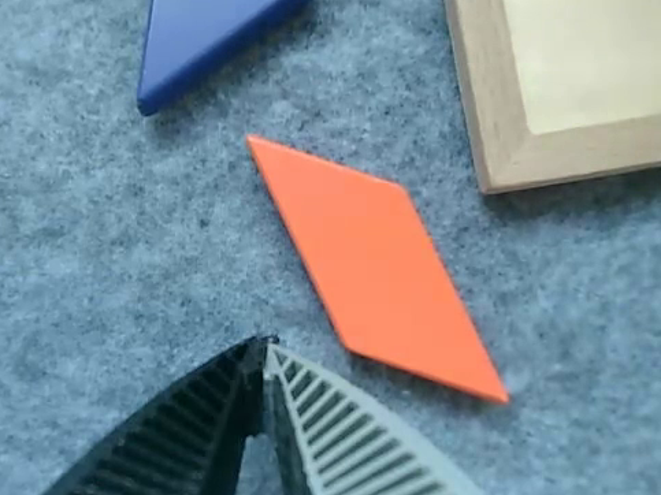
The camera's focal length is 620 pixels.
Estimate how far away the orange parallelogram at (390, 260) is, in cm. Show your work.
True size ≈ 2.5 cm
Edge pixels: (318, 297), (431, 241)
Size in the image = √((431 − 318)² + (297 − 241)²) = 126 px
Distance = focal length × true size ÷ size in the image = 620 × 2.5 ÷ 126 = 12.3 cm
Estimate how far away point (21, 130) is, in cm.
13.6
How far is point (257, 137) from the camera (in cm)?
13.4
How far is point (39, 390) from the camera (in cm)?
13.4
